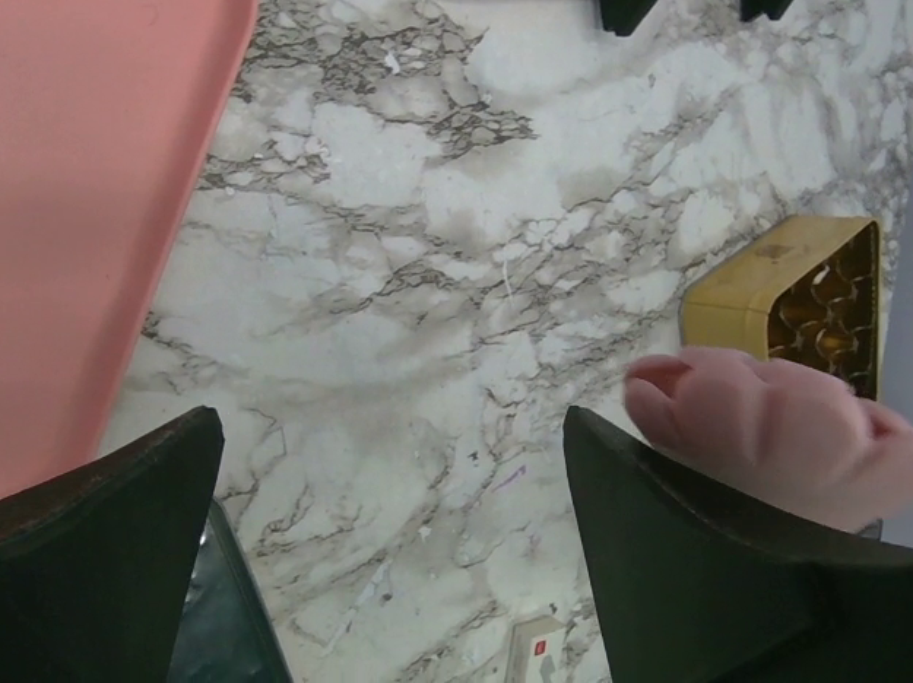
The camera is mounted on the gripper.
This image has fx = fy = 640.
Should the gripper move right or left so that it ends up closer to the pink tray near column 8, row 105?

Left

Measured from the pink tray near column 8, row 105, is the gold box near column 782, row 304 up or down in the camera frame?

Down

Assuming the gripper stays put, which way should the gold box near column 782, row 304 be moved to align with it? Answer left or right.

Left

Measured from the camera, is the gold box near column 782, row 304 closer or farther than the pink tray near column 8, row 105?

Farther

